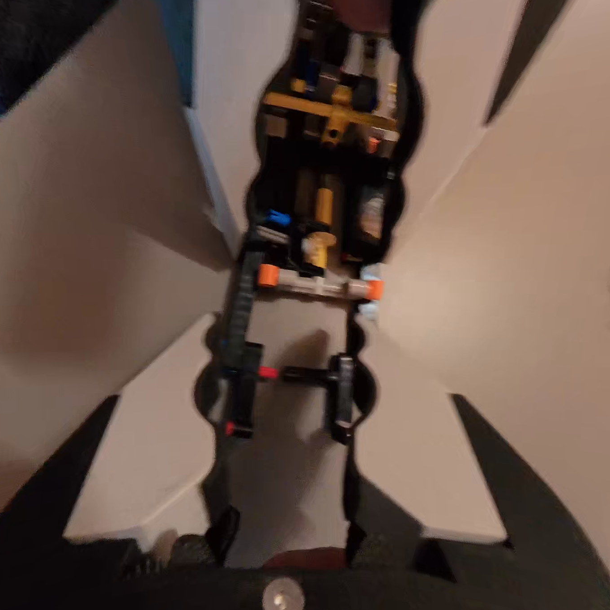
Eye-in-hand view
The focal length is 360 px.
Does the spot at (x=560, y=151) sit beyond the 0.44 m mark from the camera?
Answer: no
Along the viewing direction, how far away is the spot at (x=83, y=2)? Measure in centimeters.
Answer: about 23.3 cm
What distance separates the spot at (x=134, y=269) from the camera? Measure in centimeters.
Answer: about 16.1 cm
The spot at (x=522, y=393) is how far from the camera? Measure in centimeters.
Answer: about 18.1 cm
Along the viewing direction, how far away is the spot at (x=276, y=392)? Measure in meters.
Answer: about 0.160 m
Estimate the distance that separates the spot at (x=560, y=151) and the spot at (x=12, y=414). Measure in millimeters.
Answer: about 296 mm
